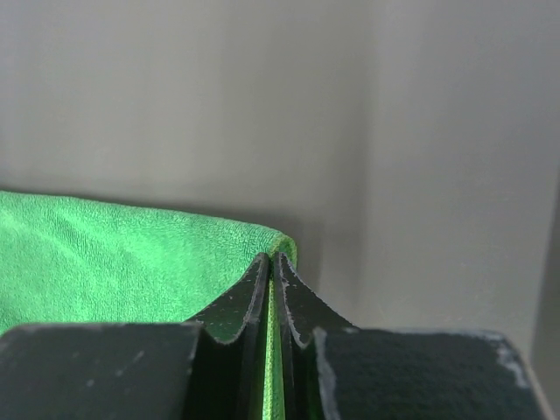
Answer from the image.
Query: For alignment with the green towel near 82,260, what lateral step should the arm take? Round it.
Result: Left: 5 in.
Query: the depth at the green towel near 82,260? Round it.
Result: 8 in.
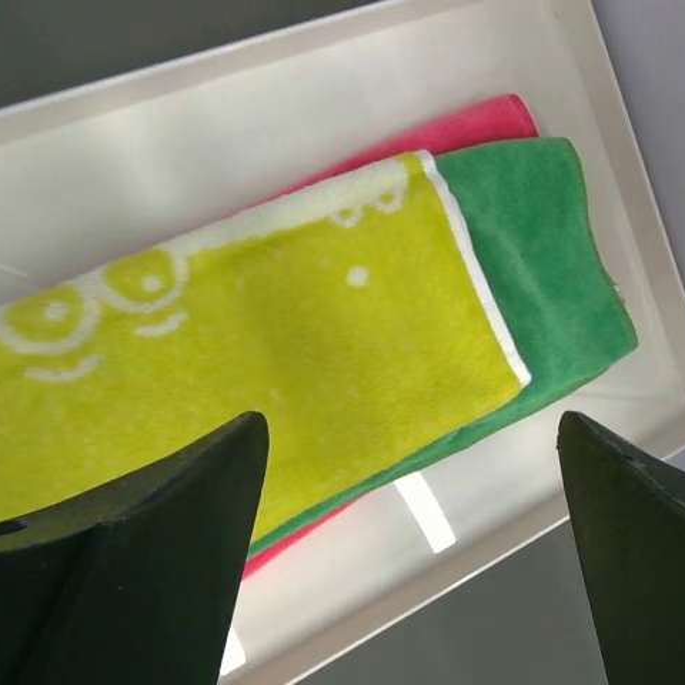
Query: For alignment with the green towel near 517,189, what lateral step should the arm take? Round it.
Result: Right: 2 in.
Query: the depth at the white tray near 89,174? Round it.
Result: 10 in.
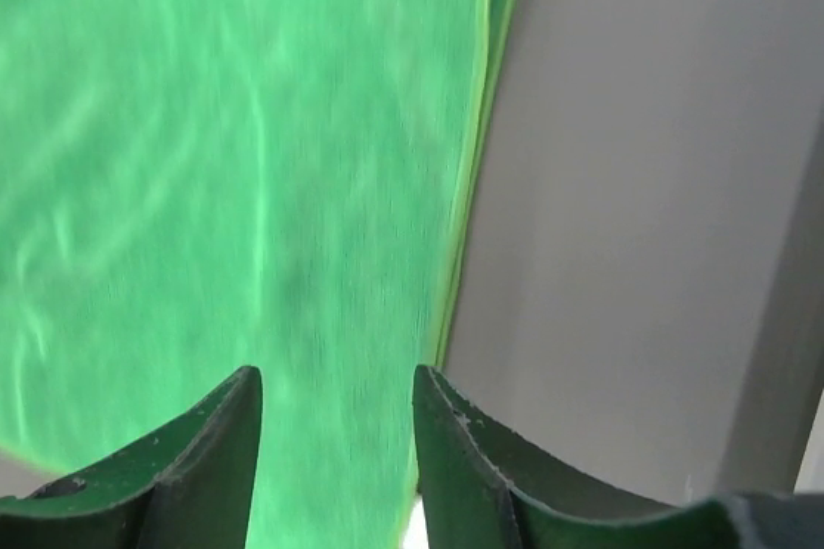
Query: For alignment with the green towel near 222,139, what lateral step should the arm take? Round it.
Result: Left: 2 in.
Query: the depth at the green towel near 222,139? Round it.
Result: 10 in.
